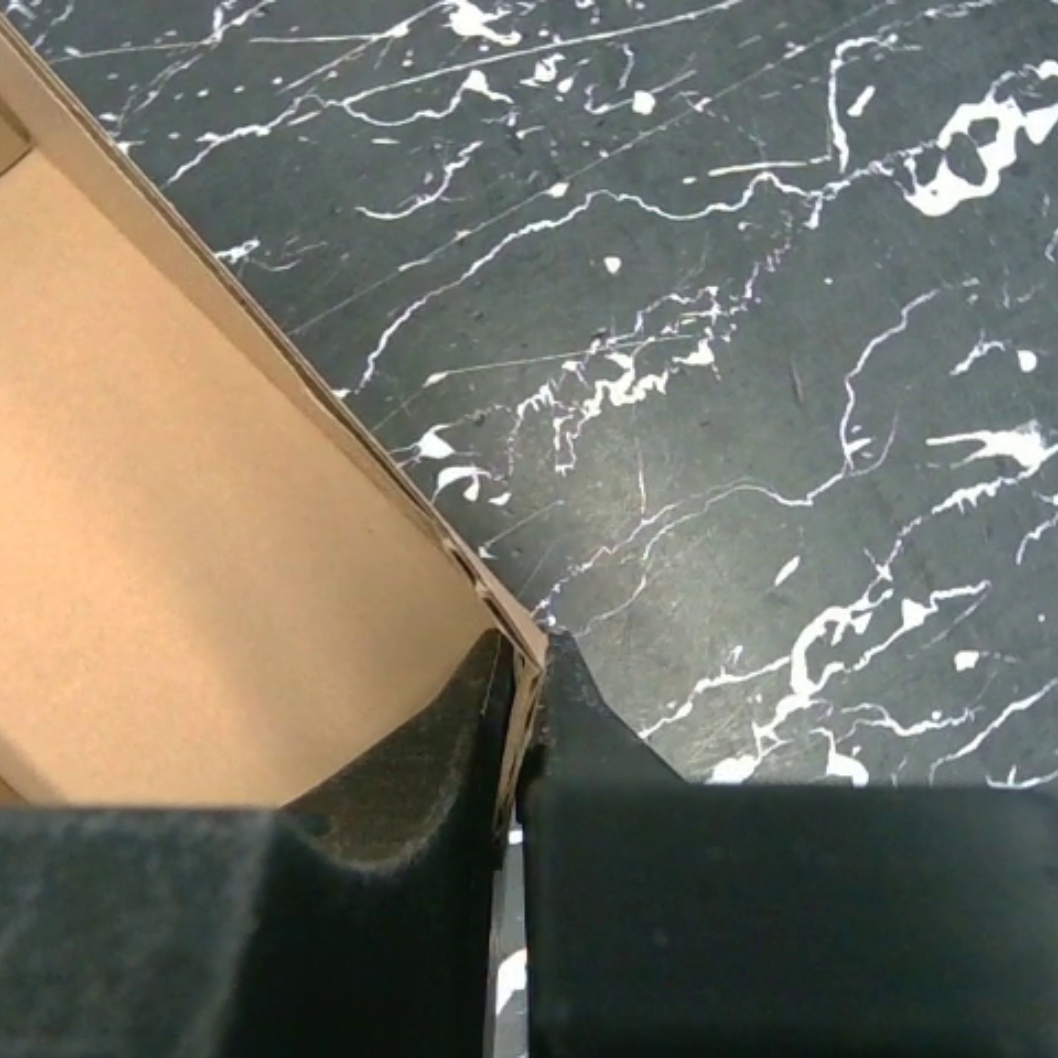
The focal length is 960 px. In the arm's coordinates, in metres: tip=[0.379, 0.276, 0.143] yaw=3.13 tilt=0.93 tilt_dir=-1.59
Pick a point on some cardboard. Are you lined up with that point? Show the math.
Cardboard: pixel (14, 479)
Going straight down, the gripper lands at: (528, 623)
Offset right in the picture ≈ -0.141 m
Offset up in the picture ≈ 0.040 m
Picture right, in the arm's axes = (cos(yaw), sin(yaw)) = (cos(3.13), sin(3.13)) = (-1.000, 0.012)
Picture up, in the arm's axes = (-sin(yaw), cos(yaw)) = (-0.012, -1.000)
Move = offset right × picture right + offset up × picture up = -0.141 × (-1.000, 0.012) + 0.040 × (-0.012, -1.000) = (0.141, -0.042) m
Goal = tip + move = (0.379, 0.276) + (0.141, -0.042) = (0.520, 0.234) m
Distance to move = √(0.141² + (-0.042)²) = 0.147 m
Lined up (within 0.02 m)? 0.147 ≥ 0.02, so no
